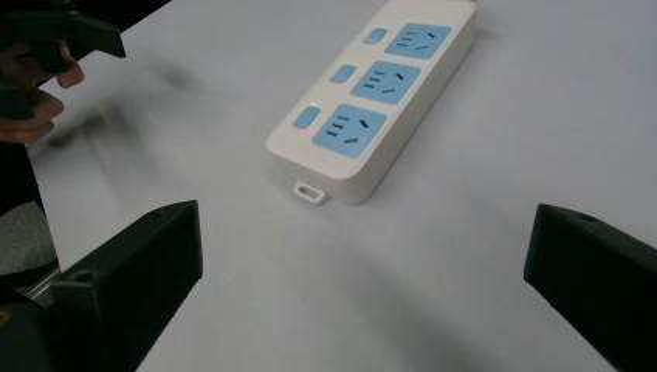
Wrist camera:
### How far off is point x=378, y=138 from whoever took this picture? (in millimetres)
185

### Depth of point x=271, y=239 from the viewer? (in millimetres)
206

### What's the distance from my viewpoint to point x=385, y=194? (in millimetres)
199

